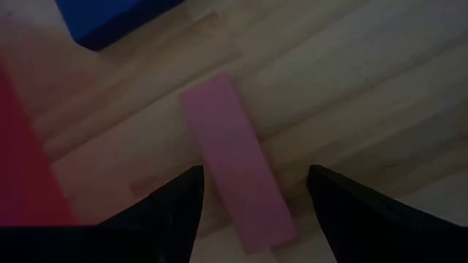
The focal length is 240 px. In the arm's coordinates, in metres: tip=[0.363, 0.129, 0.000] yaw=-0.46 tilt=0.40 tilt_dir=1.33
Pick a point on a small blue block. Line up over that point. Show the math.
Small blue block: pixel (110, 18)
Where the gripper would land: (257, 174)
Error right in the image ≈ -0.065 m
Error up in the image ≈ 0.071 m
Image right, in the arm's axes = (cos(yaw), sin(yaw)) = (cos(-0.46), sin(-0.46)) = (0.896, -0.444)
Image up, in the arm's axes = (-sin(yaw), cos(yaw)) = (0.444, 0.896)
Move = error right · image right + error up · image up = -0.065 · (0.896, -0.444) + 0.071 · (0.444, 0.896) = (-0.027, 0.092) m
Target = tip + move = (0.363, 0.129) + (-0.027, 0.092) = (0.336, 0.221) m
Length of the move = √((-0.027)² + 0.092²) = 0.096 m
Lined up to begin with (within 0.02 m)? 0.096 ≥ 0.02, so no
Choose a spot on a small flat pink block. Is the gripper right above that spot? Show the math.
Small flat pink block: pixel (234, 183)
Where the gripper would land: (257, 174)
Error right in the image ≈ -0.010 m
Error up in the image ≈ -0.003 m
Image right, in the arm's axes = (cos(yaw), sin(yaw)) = (cos(-0.46), sin(-0.46)) = (0.896, -0.444)
Image up, in the arm's axes = (-sin(yaw), cos(yaw)) = (0.444, 0.896)
Move = error right · image right + error up · image up = -0.010 · (0.896, -0.444) + (-0.003) · (0.444, 0.896) = (-0.010, 0.002) m
Target = tip + move = (0.363, 0.129) + (-0.010, 0.002) = (0.353, 0.131) m
Length of the move = √((-0.010)² + 0.002²) = 0.010 m
Lined up (within 0.02 m)? 0.010 < 0.02, so yes
